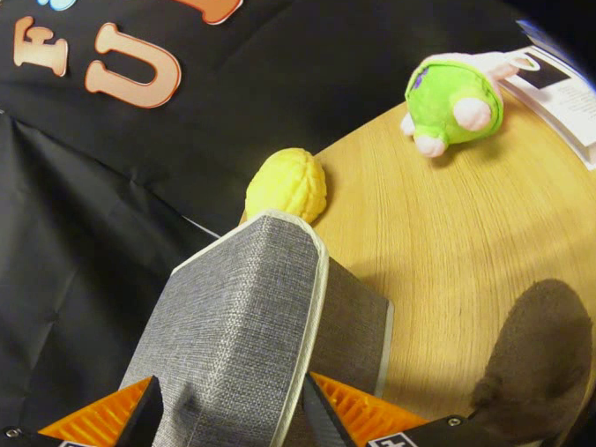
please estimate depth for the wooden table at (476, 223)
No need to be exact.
10 inches

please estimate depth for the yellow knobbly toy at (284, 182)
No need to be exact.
18 inches

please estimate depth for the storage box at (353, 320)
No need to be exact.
9 inches

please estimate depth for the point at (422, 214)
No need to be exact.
13 inches

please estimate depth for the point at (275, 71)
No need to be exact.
23 inches

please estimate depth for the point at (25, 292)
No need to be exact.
23 inches

